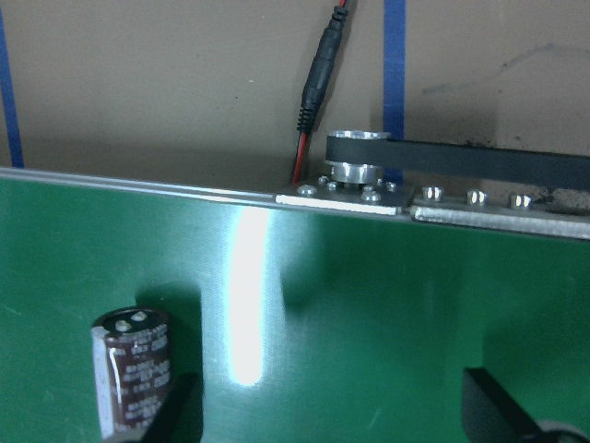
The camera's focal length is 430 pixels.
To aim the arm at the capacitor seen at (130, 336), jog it 7.9 cm left and 1.2 cm up.
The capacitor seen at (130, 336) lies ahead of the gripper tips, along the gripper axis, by 1.2 cm.
